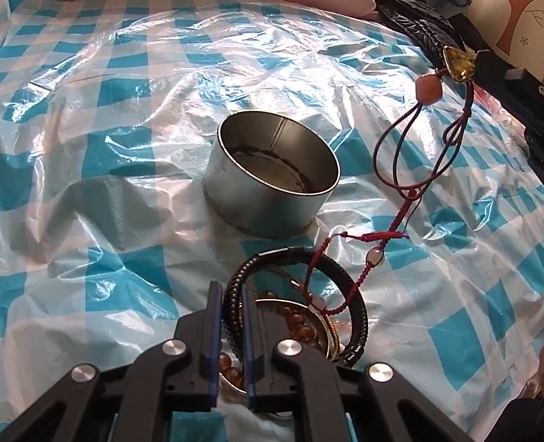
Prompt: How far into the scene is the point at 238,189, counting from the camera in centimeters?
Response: 19.0

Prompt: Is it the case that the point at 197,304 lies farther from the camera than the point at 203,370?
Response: yes

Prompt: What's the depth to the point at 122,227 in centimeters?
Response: 17.8

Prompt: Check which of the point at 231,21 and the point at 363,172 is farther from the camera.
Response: point at 231,21

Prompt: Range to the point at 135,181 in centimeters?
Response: 19.0

